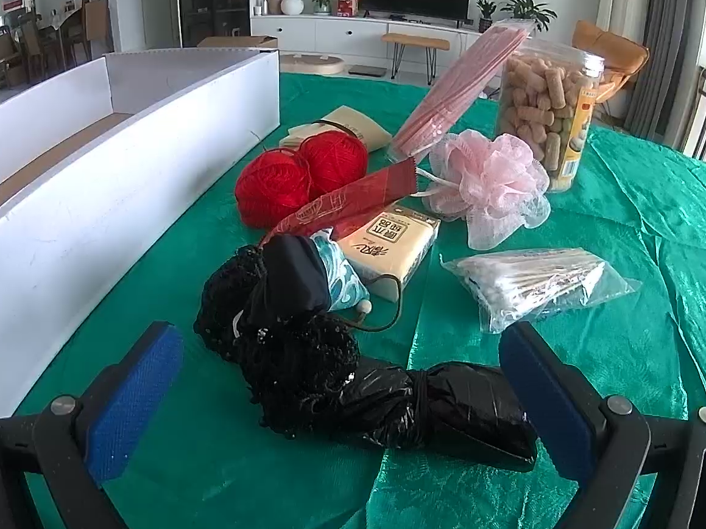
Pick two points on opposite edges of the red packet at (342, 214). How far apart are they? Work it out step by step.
True size ≈ 2.7 cm
Edge pixels: (332, 191), (351, 233)
Apparent size = √((351 - 332)² + (233 - 191)²) = 46 px
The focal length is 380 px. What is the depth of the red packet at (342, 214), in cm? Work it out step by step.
Distance from the camera = focal length × true size / apparent size = 380 × 2.7 / 46 = 22.3 cm
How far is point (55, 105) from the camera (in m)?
0.398
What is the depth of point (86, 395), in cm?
6.4
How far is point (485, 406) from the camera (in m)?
0.132
